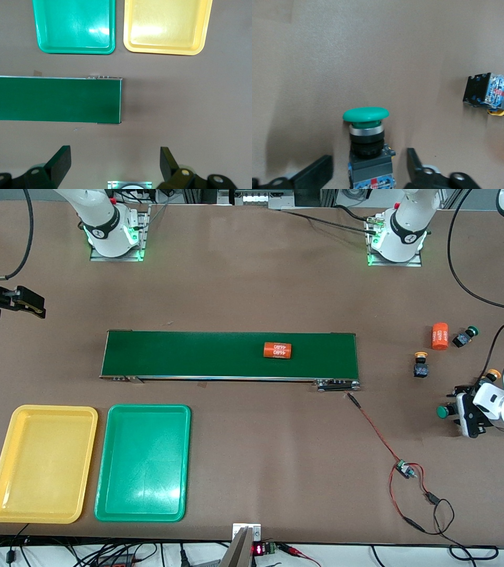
How far is it from the fingertips to the green button @ x=366, y=135? Measure in inches. A rough figure will do. Just the number. Answer: 2
